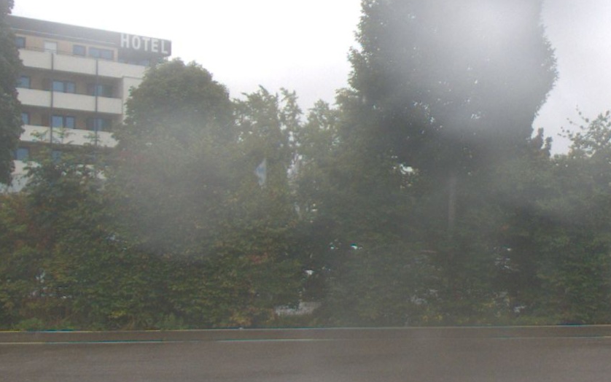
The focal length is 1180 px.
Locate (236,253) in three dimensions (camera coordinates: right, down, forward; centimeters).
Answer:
(-101, 88, 1767)

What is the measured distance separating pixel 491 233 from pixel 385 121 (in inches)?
91.2

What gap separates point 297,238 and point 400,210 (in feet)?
5.37

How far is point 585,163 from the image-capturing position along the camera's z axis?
17.4 meters

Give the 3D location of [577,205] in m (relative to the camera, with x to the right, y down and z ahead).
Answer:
(3.96, 0.20, 16.89)

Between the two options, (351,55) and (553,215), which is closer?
(553,215)

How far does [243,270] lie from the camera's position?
1754 centimetres

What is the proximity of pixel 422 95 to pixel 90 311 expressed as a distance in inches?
227

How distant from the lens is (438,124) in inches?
682

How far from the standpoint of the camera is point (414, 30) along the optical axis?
56.8 ft

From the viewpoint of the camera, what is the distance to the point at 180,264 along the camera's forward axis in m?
17.7

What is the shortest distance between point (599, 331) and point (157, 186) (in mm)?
6883

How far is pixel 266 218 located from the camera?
59.2ft

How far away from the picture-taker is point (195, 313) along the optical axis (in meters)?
17.6

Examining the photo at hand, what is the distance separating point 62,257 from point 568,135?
7808 mm

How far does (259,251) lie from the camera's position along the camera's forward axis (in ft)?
57.5

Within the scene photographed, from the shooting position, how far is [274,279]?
691 inches

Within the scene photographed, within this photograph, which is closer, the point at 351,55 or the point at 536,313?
the point at 536,313

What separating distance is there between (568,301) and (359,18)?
16.6 feet

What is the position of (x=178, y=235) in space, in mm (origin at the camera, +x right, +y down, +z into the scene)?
(-1851, 617, 17698)

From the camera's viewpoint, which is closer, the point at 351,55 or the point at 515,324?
the point at 515,324
